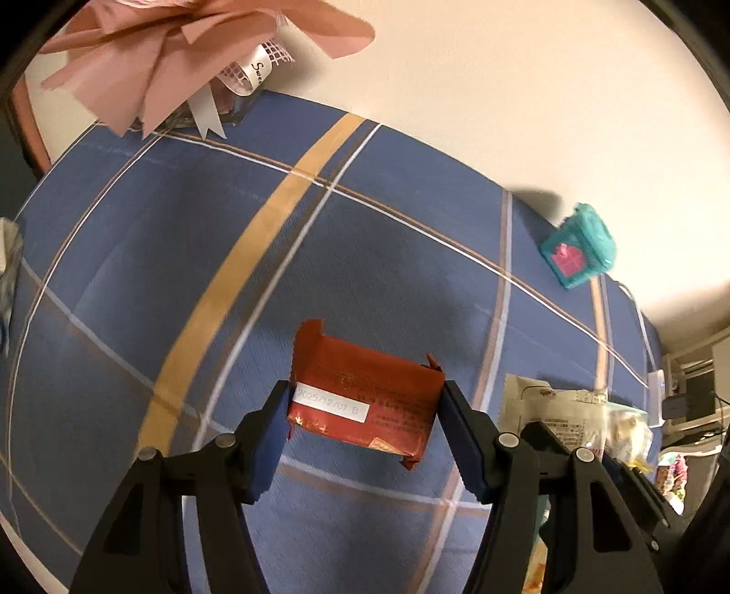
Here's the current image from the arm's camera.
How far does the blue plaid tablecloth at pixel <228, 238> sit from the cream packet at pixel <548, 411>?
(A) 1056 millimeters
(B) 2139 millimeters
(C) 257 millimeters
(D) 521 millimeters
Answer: (C) 257 millimeters
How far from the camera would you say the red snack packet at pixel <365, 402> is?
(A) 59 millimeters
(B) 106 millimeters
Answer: (B) 106 millimeters
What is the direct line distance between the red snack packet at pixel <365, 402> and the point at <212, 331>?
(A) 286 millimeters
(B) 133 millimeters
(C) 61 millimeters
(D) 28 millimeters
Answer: (B) 133 millimeters
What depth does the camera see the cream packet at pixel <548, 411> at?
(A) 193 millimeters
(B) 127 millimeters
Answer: (B) 127 millimeters
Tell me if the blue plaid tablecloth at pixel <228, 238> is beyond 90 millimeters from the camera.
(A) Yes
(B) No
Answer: (A) Yes
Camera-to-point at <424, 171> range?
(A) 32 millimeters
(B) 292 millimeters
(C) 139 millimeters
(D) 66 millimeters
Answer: (B) 292 millimeters
